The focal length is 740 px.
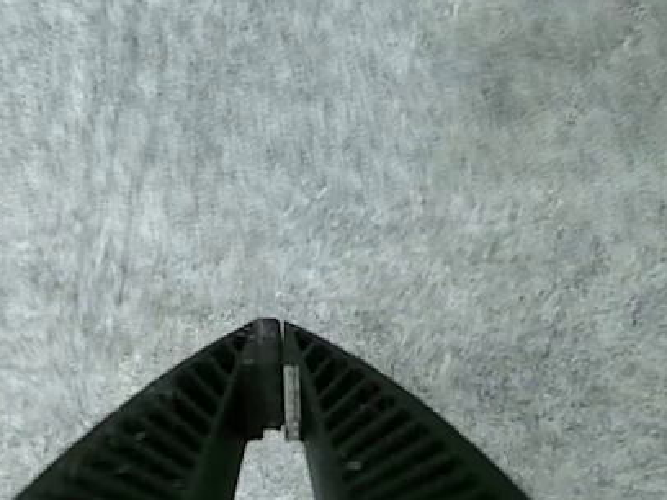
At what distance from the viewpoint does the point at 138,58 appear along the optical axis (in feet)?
0.57

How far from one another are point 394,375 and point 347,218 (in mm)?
50

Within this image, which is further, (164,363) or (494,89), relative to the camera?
(164,363)

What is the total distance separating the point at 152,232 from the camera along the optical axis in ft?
0.63

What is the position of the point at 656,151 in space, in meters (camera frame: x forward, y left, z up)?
(0.186, -0.079, 0.024)

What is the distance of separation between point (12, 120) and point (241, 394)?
103mm

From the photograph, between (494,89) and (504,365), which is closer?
(494,89)

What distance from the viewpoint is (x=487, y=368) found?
0.21m

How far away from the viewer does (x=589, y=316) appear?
0.20m

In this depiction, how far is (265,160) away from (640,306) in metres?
0.11

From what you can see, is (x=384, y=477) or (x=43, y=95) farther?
(x=43, y=95)

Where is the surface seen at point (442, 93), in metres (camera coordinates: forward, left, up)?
(0.179, -0.026, 0.038)

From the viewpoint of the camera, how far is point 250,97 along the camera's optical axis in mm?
178

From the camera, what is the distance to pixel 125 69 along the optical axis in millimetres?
174

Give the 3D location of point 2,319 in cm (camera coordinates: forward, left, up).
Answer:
(20.1, 9.0, -1.9)

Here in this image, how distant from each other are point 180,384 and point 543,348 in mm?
125

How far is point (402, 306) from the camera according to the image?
20.3 centimetres

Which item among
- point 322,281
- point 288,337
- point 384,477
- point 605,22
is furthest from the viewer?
point 322,281

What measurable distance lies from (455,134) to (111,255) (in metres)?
0.09

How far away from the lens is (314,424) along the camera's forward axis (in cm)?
10.6

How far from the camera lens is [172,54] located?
17.3 centimetres

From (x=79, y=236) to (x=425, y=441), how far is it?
0.12m

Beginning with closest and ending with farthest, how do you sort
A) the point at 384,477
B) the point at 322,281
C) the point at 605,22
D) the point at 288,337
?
1. the point at 384,477
2. the point at 288,337
3. the point at 605,22
4. the point at 322,281
